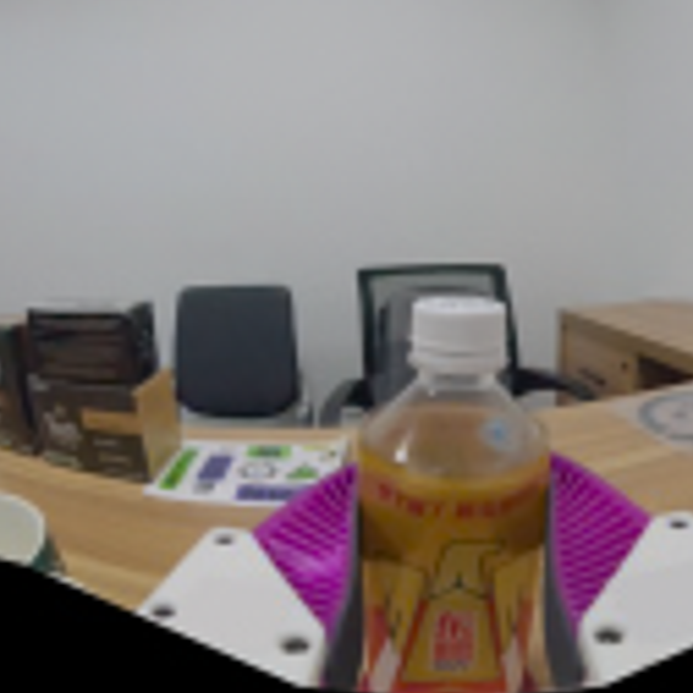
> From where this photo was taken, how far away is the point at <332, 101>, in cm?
Around 145.7 centimetres.
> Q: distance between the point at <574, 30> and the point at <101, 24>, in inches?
Around 74.0 inches.
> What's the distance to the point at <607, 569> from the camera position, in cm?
Around 7.9 centimetres.
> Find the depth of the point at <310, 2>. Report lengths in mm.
Around 1370 millimetres.
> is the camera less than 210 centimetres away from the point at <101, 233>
Yes.
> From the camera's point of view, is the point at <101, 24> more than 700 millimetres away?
Yes.
